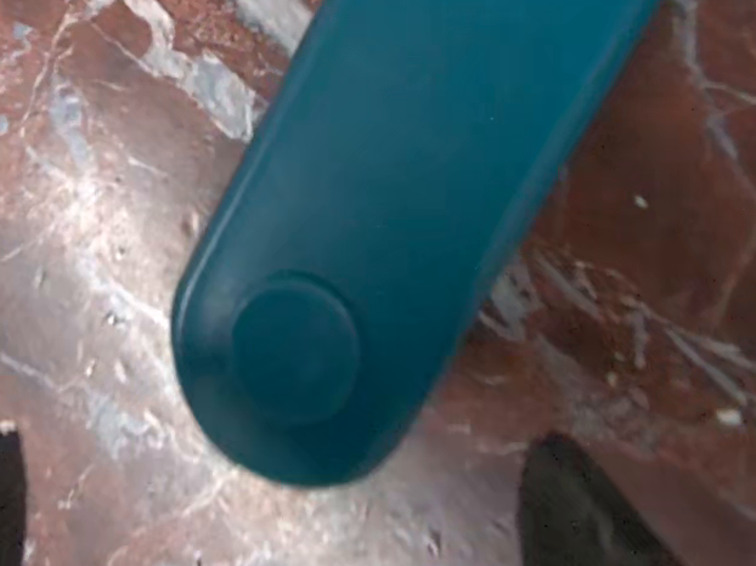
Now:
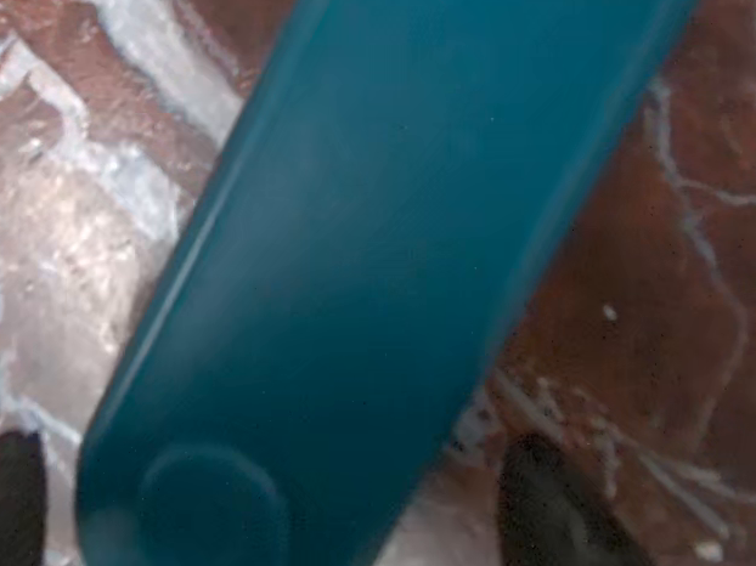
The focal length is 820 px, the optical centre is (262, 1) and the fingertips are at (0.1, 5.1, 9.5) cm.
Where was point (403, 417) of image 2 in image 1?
[459, 253]
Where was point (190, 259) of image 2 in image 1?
[275, 125]
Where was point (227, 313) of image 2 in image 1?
[308, 170]
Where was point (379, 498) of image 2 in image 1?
[437, 324]
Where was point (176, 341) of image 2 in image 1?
[262, 194]
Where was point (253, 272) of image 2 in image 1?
[330, 135]
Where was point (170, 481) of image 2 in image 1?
[257, 312]
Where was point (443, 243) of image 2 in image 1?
[493, 108]
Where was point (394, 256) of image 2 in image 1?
[451, 120]
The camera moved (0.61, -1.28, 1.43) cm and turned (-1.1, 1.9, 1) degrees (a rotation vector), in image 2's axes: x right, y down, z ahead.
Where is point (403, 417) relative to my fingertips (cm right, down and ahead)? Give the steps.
Match in image 1: (459, 253)
Lens distortion: small
Without the rotation = (459, 253) rotated by (1.1, -1.9, -1) degrees = (434, 231)
Parallax in y = 231 - 417 = -186 px
Pixels from centre = 231 - 1 = 230 px
Depth = (focal length * move down - pixels from centre * move ahead) / parallax = (820 * (-1.28) - 230 * 1.43) / (-186) = (-1049.6 - 328.9) / (-186) = -1378.5 / (-186) = 7.4 cm
Right of the camera ≈ 1.3 cm
Down from the camera ≈ 3.5 cm
Offset = (right, down, depth) - fingertips = (1.3, 3.5, 7.4) - (0.1, 5.1, 9.5) = (1.2, -1.6, -2.1) cm
If I closed now, would that point be between the fingertips? no
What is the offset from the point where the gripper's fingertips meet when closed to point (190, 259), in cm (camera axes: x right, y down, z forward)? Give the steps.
Match in image 1: (275, 125)
Lens distortion: small
Without the rotation = (275, 125) rotated by (1.1, -1.9, -1) degrees = (250, 109)
Parallax in y = 109 - 259 = -150 px
Pixels from centre = 109 - 1 = 108 px
Depth = (focal length * move down - pixels from centre * move ahead) / parallax = (820 * (-1.28) - 108 * 1.43) / (-150) = (-1049.6 - 154.44) / (-150) = -1204.04 / (-150) = 8.0 cm
Right of the camera ≈ -0.7 cm
Down from the camera ≈ 2.3 cm
Offset = (right, down, depth) - fingertips = (-0.7, 2.3, 8.0) - (0.1, 5.1, 9.5) = (-0.8, -2.8, -1.5) cm
If I closed now, would that point be between the fingertips? no
